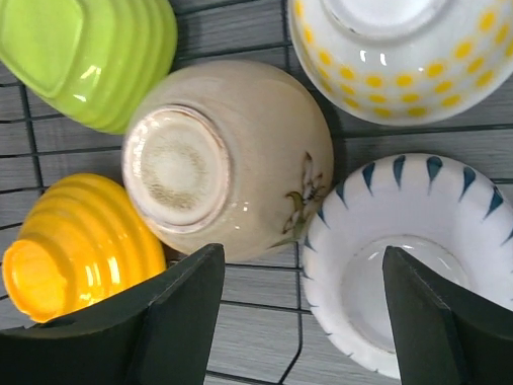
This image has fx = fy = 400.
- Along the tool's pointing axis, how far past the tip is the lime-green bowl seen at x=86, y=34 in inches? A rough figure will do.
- Approx. 5in.
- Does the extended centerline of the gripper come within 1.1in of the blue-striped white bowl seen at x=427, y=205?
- Nope.
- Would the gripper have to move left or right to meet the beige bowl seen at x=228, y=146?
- Left.
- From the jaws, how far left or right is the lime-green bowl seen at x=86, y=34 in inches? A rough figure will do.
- Left: 4in.
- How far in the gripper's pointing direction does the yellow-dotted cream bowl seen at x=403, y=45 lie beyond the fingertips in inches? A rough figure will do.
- Approx. 2in.
